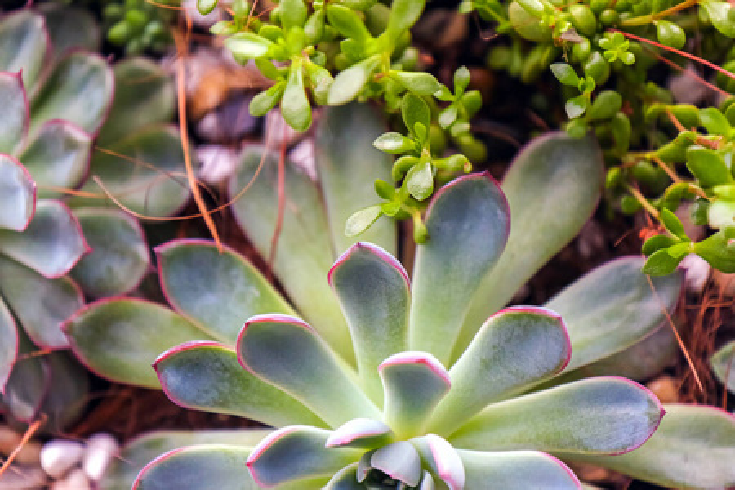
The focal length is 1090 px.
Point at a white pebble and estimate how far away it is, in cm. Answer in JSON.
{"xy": [98, 454], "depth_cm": 30.9}
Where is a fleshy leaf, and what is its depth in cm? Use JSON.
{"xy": [539, 216], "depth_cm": 28.3}
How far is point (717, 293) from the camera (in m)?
0.298
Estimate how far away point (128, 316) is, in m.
0.284
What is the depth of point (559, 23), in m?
0.263
